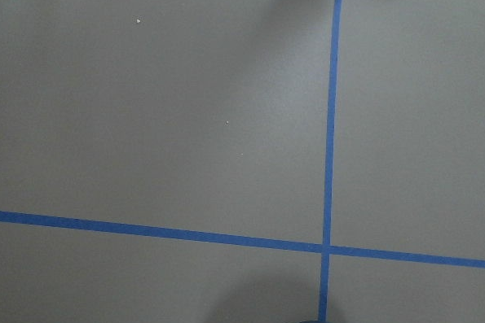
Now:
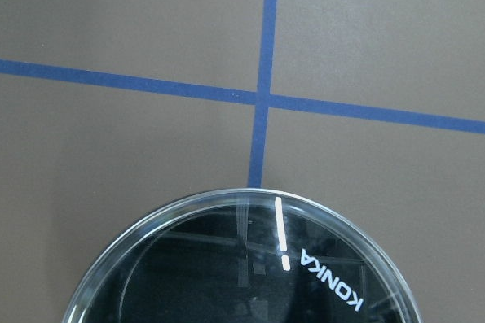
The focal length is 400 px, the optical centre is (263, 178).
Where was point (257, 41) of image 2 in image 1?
[323, 210]
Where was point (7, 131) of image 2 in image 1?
[169, 278]
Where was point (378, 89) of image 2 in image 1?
[393, 239]
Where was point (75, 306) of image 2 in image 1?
out of view
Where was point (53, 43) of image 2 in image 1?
[197, 215]
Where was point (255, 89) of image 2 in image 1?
[321, 243]
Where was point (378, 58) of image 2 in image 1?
[392, 219]
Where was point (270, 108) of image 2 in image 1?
[330, 255]
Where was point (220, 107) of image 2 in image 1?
[302, 255]
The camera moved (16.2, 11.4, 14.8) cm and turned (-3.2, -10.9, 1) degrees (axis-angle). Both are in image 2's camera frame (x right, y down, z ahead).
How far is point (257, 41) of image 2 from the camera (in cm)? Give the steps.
Same point in image 1: (323, 210)
Lens distortion: small
Without the rotation = (323, 210) rotated by (3.2, 10.9, -1) degrees = (404, 187)
Shift in x = 404 - 257 = 147 px
Pixels from centre = 404 - 263 = 141 px
Depth = (focal length * move right - pixels from centre * move ahead) / shift = (400 * 16.2 - 141 * 14.8) / 147 = (6480 - 2086.8) / 147 = 4393.2 / 147 = 29.9 cm
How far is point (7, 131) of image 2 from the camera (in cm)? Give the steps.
Same point in image 1: (169, 278)
Lens distortion: small
Without the rotation = (169, 278) rotated by (3.2, 10.9, -1) degrees = (249, 253)
Shift in x = 249 - 7 = 242 px
Pixels from centre = 249 - 263 = -14 px
Depth = (focal length * move right - pixels from centre * move ahead) / shift = (400 * 16.2 - (-14) * 14.8) / 242 = (6480 - (-207.2)) / 242 = 6687.2 / 242 = 27.6 cm
